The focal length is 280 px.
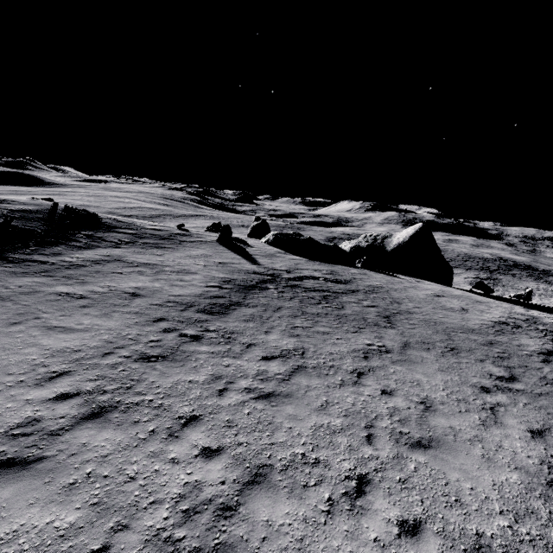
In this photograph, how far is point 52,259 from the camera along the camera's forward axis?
1667cm

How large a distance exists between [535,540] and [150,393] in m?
8.80

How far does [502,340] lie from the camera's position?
1422 cm

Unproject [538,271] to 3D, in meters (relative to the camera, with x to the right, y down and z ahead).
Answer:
(64.61, -1.17, 68.12)

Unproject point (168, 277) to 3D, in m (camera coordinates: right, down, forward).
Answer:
(-6.47, 0.08, 16.50)

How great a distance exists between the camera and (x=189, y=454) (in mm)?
5953

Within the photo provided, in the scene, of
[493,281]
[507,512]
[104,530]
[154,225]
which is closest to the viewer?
[104,530]

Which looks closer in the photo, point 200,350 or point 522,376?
point 200,350

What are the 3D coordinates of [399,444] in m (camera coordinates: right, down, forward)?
(3.10, 4.24, 6.97)

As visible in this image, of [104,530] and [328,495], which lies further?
[328,495]

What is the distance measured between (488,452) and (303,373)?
5200 mm

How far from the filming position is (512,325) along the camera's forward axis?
16859 mm

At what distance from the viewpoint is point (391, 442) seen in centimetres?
699

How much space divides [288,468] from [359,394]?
361 centimetres

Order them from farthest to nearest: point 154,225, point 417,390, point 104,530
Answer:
point 154,225 → point 417,390 → point 104,530

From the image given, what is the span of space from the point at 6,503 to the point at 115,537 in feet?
6.63

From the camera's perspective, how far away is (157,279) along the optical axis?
631 inches

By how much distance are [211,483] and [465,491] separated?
5.42 meters

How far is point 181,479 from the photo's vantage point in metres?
5.42

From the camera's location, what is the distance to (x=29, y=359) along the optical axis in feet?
27.0

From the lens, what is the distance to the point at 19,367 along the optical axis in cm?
785

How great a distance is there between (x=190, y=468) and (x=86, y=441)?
2372mm

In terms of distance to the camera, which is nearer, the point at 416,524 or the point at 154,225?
the point at 416,524
